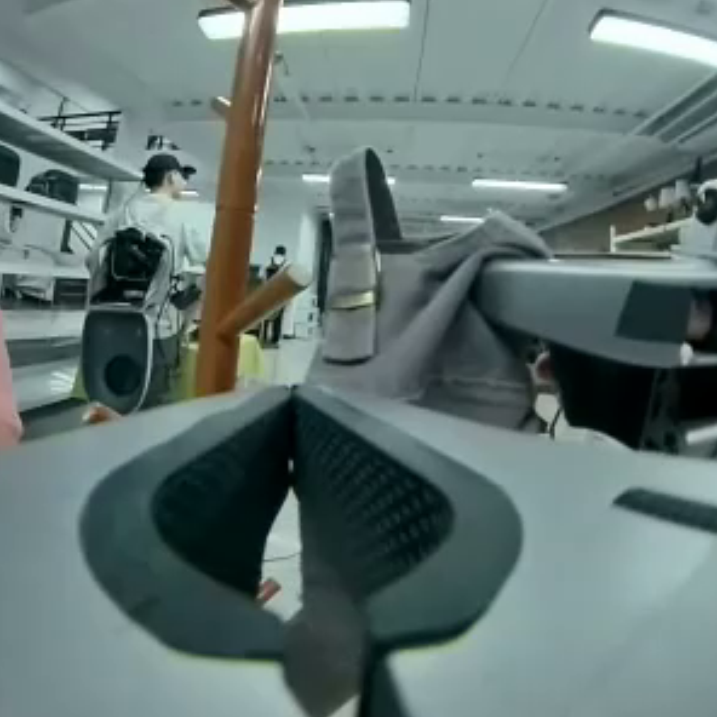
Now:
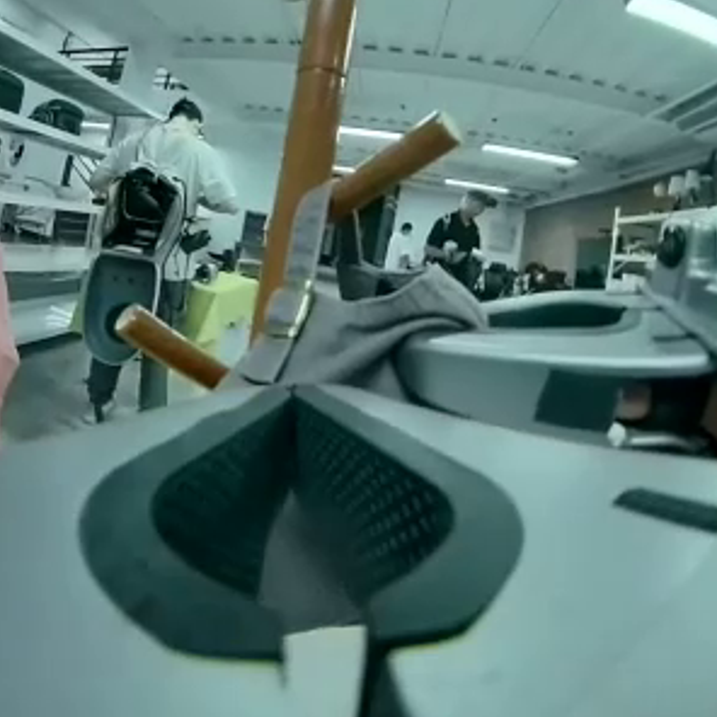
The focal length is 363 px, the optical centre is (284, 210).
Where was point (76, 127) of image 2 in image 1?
[72, 194]
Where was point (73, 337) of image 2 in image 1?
[75, 403]
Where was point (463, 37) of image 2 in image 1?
[439, 82]
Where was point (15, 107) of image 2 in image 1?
[12, 180]
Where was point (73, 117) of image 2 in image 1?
[69, 185]
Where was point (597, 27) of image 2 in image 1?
[566, 57]
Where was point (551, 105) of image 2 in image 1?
[533, 136]
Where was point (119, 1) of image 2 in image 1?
[109, 70]
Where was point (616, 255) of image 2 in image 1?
hidden
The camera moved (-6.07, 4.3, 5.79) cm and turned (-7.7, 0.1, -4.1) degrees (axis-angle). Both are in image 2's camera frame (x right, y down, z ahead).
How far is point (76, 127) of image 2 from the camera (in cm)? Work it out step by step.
Match in image 1: (72, 194)
Lens distortion: too large to triangulate
Depth by eye ≈ 214.2 cm
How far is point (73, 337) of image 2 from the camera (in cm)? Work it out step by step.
Match in image 1: (75, 403)
Lens distortion: too large to triangulate
Depth by eye ≈ 236.5 cm
